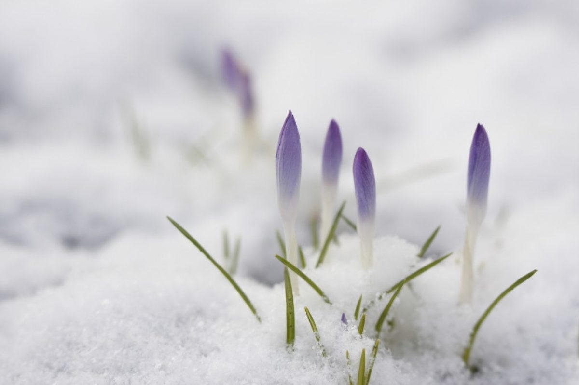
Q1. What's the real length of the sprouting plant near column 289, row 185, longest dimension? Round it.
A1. ~6 centimeters.

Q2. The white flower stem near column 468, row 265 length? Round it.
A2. ~3 centimeters.

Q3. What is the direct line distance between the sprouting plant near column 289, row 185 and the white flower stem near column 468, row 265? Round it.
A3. ~7 centimeters.

